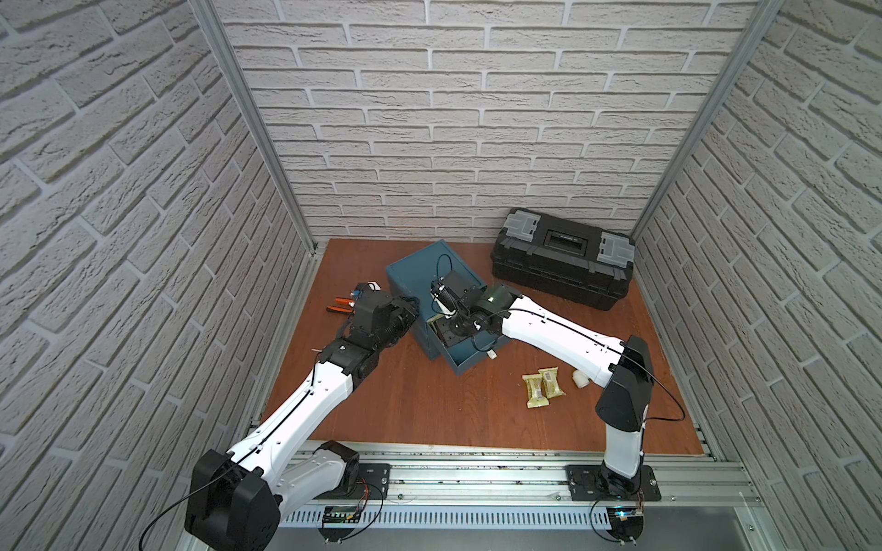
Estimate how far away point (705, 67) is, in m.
0.809
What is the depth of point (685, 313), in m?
0.965
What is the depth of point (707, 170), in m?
0.894
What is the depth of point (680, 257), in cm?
99.4
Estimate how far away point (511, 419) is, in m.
0.850
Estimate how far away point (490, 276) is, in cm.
114.7
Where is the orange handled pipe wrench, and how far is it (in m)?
(348, 303), 0.589 m
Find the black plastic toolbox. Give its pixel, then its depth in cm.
(568, 258), 97.0 cm
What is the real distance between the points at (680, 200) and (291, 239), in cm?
125.0
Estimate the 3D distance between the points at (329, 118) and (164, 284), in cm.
57.0
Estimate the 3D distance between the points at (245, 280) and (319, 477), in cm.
55.6
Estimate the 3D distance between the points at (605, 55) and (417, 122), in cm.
48.7
